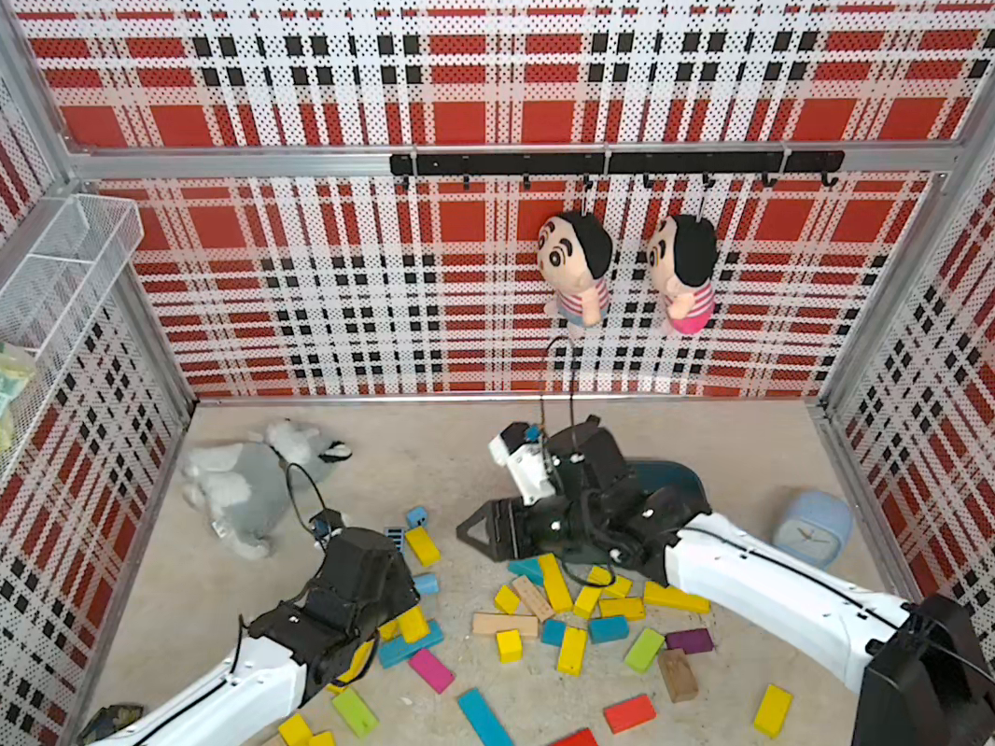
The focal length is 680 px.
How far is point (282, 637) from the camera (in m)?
0.599
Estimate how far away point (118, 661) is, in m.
0.920
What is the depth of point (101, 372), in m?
1.024
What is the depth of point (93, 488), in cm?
99.8
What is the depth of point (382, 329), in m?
1.177
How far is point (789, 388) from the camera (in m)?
1.256
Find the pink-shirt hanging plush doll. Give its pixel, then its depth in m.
(684, 246), 0.956 m
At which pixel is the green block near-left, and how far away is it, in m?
(350, 703), 0.876 m
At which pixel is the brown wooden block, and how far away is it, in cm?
(679, 677), 88.4 cm
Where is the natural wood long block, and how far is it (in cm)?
(479, 622), 95.2 cm
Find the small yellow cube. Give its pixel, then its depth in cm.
(511, 647), 91.4 cm
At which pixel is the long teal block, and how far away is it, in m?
(489, 727), 0.871 m
